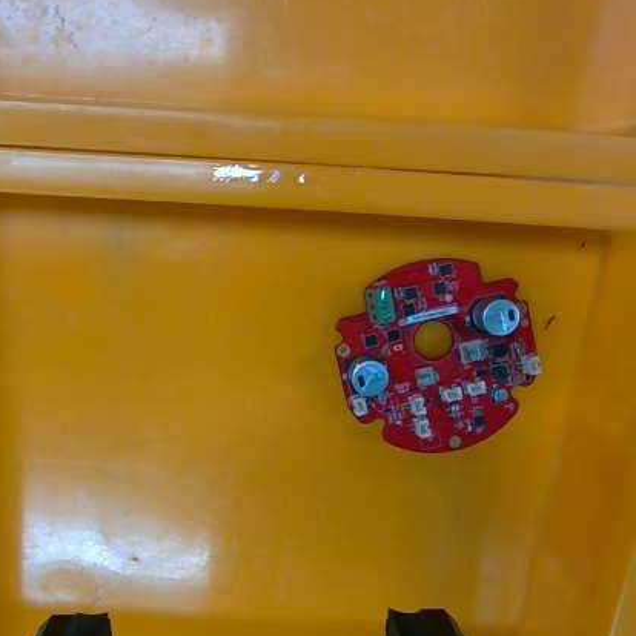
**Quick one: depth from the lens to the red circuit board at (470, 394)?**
28.2 centimetres

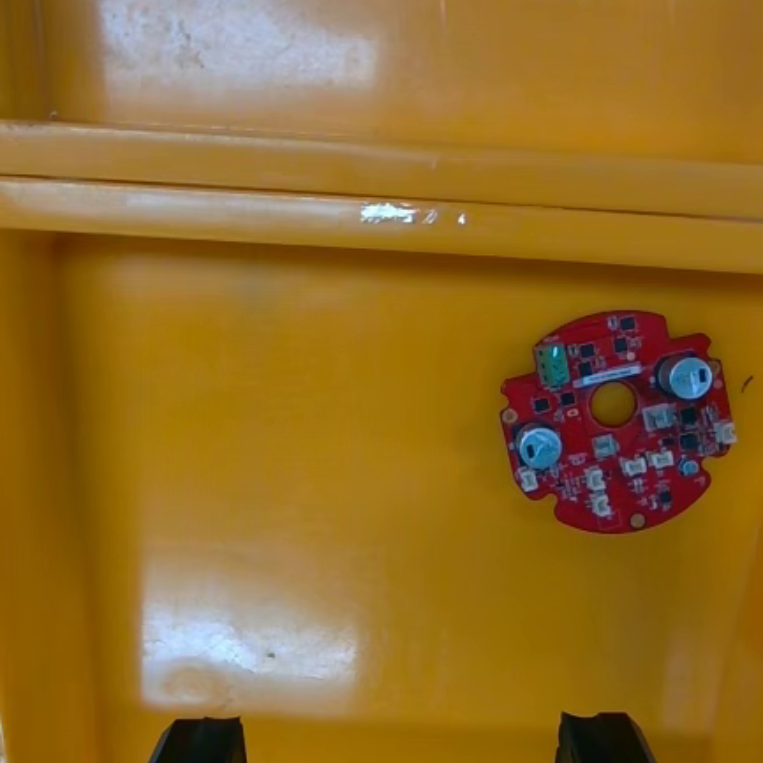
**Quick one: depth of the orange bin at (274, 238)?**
20.9 centimetres

